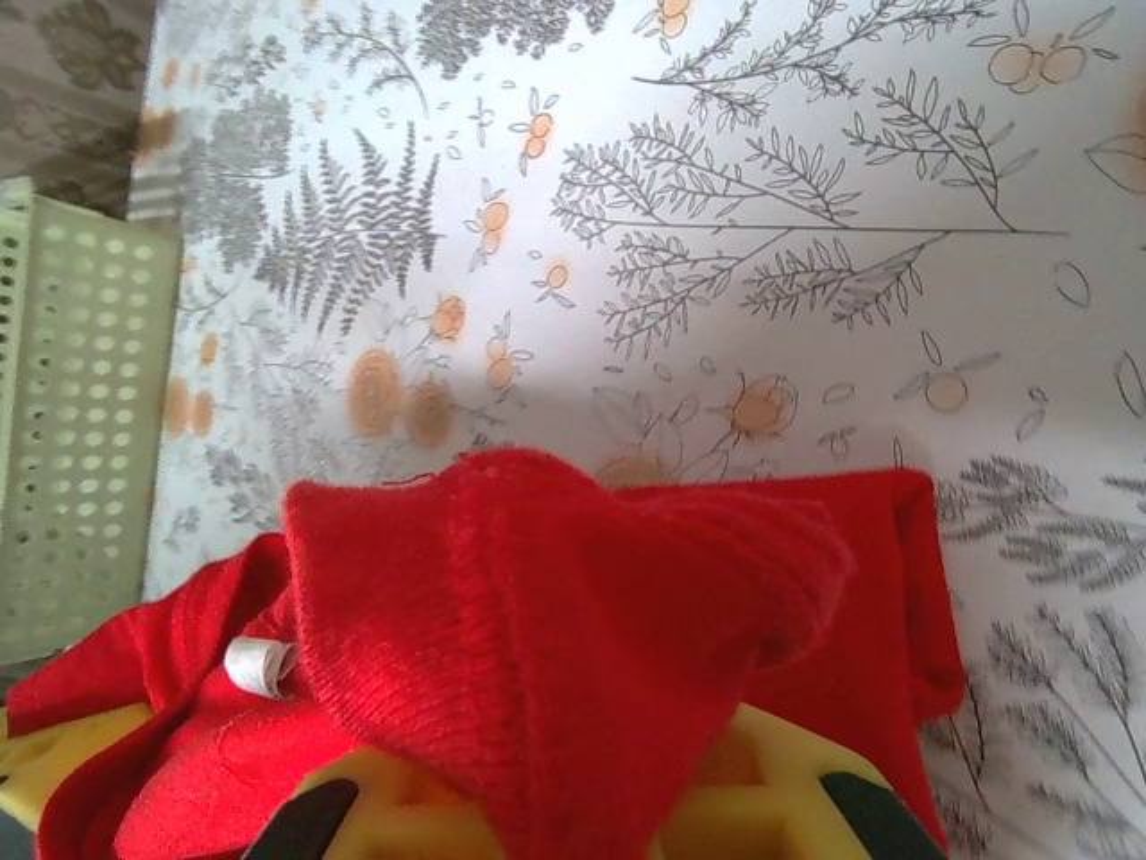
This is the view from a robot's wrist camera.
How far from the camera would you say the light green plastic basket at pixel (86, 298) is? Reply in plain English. Around 41.4 cm.
